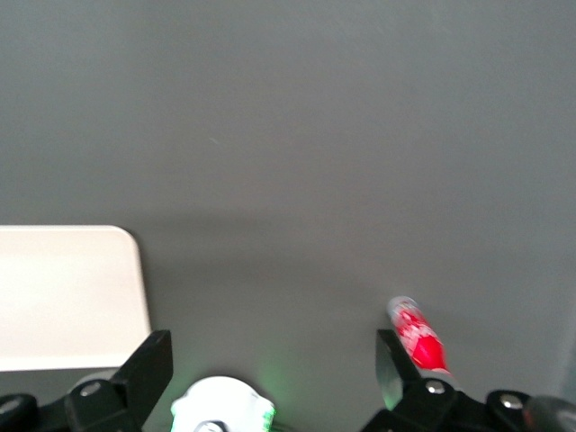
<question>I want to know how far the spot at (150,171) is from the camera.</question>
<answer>53.4 cm</answer>
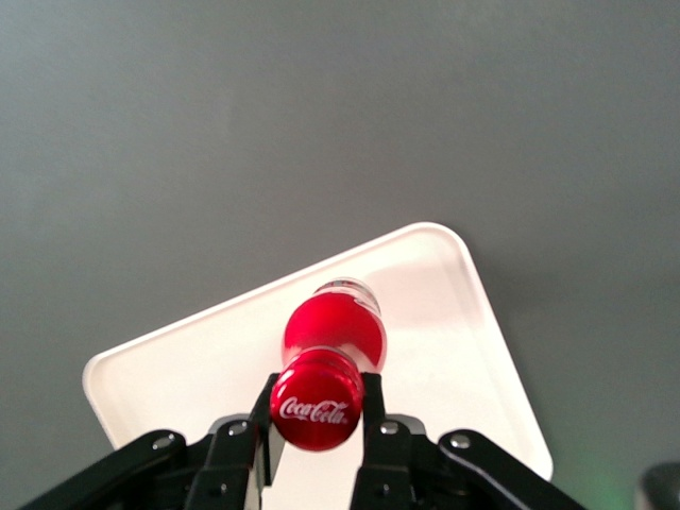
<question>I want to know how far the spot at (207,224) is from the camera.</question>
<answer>35.6 cm</answer>
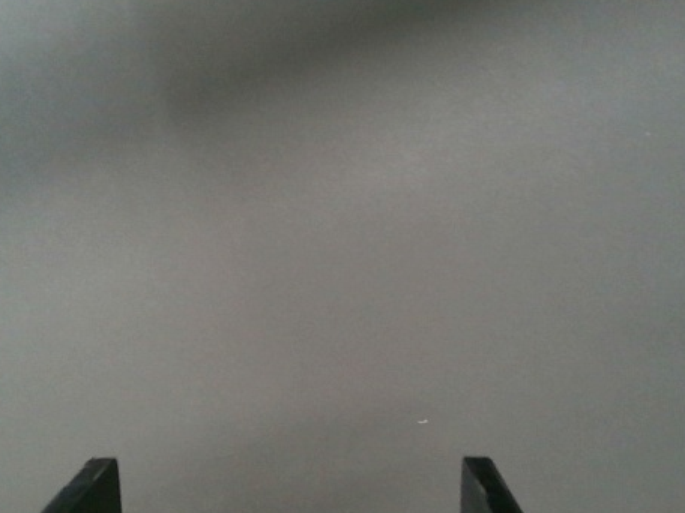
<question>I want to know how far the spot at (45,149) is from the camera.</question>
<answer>48.0 cm</answer>
